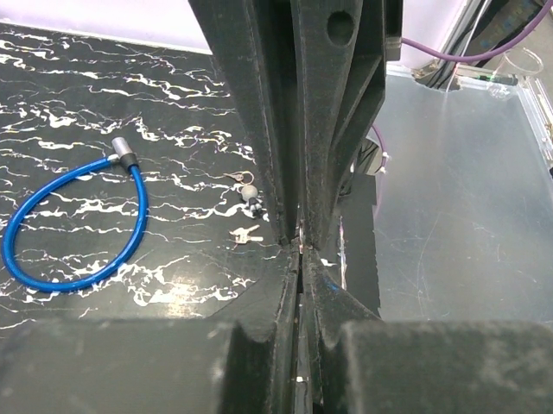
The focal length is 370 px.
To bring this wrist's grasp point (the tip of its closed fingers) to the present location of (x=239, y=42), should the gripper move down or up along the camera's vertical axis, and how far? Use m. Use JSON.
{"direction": "up", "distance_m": 0.070}

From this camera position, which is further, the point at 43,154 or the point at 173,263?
the point at 43,154

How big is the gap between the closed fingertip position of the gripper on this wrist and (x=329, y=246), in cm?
43.5

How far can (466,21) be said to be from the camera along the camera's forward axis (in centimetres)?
70.7

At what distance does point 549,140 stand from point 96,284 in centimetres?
90.6

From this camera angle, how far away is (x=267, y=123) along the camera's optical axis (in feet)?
0.41

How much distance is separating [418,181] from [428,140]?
117mm

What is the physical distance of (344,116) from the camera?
0.14m

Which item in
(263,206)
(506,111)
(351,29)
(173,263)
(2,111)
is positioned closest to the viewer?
(351,29)

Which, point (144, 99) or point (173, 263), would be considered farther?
point (144, 99)

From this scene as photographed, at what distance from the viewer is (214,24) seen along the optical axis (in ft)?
0.38

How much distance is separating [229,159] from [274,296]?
22.36 inches

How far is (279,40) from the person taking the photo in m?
0.13

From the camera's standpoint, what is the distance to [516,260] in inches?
23.41

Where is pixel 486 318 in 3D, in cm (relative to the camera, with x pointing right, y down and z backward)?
(31.7, 16.8, -53.4)

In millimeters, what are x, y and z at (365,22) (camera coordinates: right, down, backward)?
(32, -65, -129)

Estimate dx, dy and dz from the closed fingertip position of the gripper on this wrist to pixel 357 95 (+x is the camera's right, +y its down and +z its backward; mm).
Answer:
(22, -62, 8)

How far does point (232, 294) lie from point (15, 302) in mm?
270

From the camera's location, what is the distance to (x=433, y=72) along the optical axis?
2.663 feet

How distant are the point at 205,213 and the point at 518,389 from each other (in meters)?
0.57

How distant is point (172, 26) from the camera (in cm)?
80.9

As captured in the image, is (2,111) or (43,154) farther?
(2,111)

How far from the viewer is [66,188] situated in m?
0.59

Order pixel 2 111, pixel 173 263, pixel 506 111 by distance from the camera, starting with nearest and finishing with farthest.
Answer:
pixel 173 263
pixel 2 111
pixel 506 111

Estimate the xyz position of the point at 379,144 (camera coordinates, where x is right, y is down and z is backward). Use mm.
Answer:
(199, -120, -705)

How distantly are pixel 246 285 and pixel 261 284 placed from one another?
437 millimetres

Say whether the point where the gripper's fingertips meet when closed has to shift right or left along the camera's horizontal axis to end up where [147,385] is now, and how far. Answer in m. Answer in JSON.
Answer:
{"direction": "left", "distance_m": 0.020}
